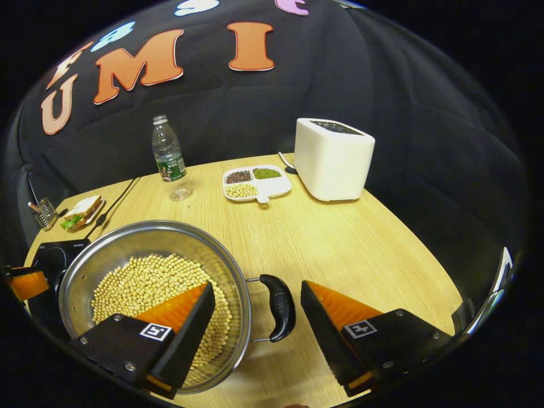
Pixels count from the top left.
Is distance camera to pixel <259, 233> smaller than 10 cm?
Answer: no
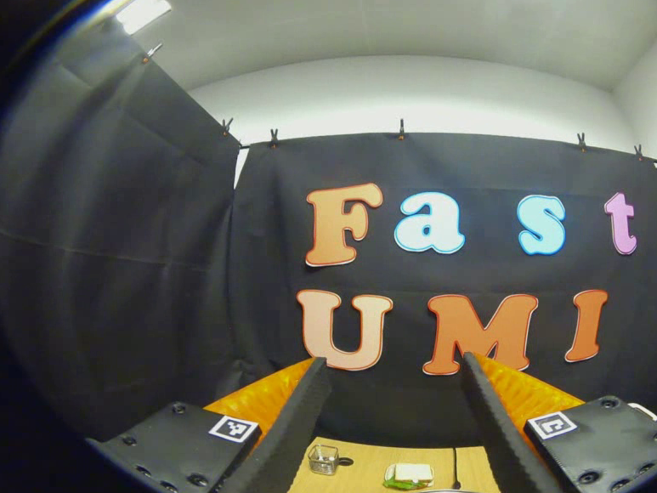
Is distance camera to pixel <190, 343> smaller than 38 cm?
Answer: no
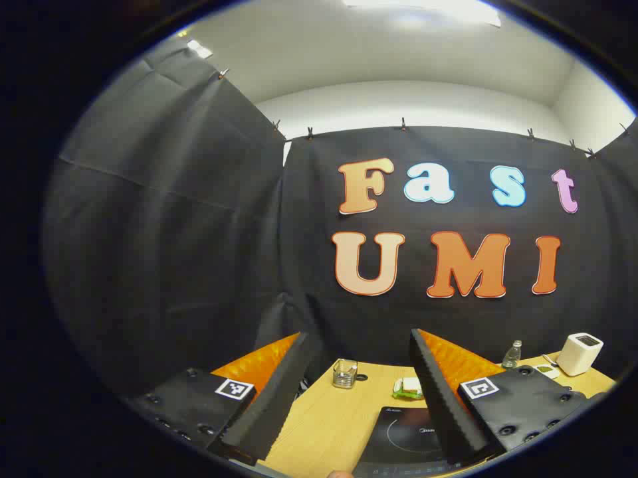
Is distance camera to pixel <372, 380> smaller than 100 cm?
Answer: yes
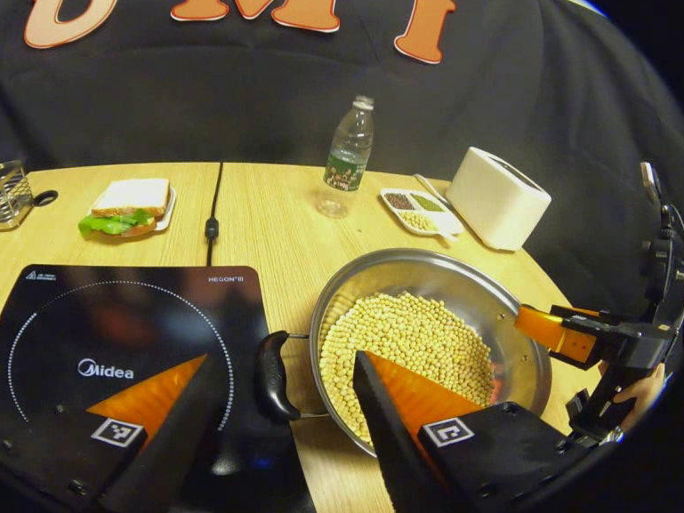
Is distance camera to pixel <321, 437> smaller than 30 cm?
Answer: yes
